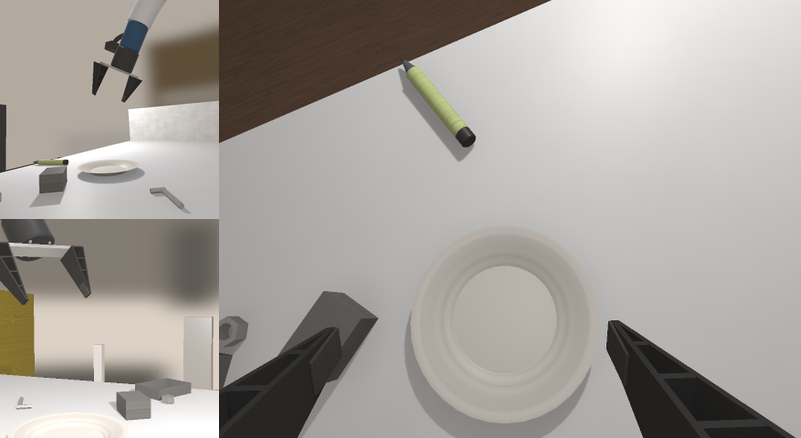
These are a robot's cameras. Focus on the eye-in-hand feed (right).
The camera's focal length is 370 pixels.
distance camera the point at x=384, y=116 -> The depth is 16.6 inches.
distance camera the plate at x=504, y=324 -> The depth is 13.7 inches.
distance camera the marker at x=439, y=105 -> The depth is 15.6 inches.
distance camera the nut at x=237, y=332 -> The depth is 14.2 inches.
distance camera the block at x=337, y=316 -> The depth is 13.1 inches.
